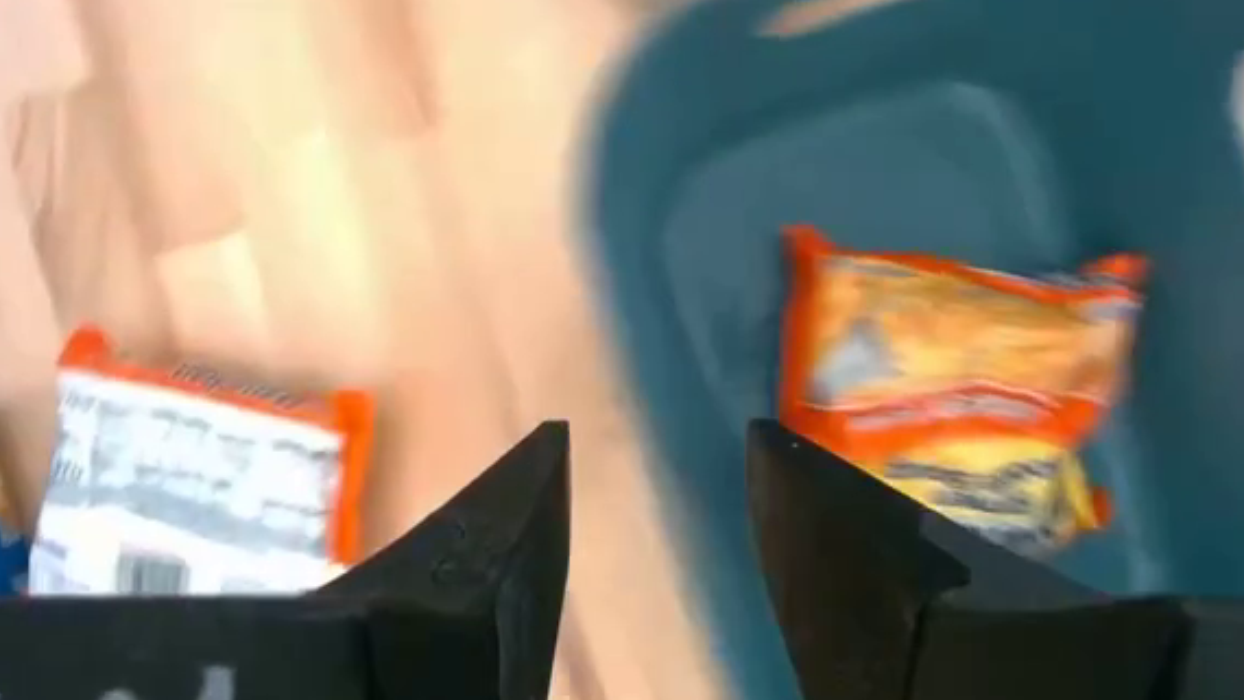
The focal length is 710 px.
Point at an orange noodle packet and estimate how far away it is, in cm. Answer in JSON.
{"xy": [954, 384], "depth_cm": 24.5}
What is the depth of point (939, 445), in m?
0.243
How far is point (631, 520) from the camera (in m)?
0.298
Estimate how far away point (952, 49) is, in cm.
24.9
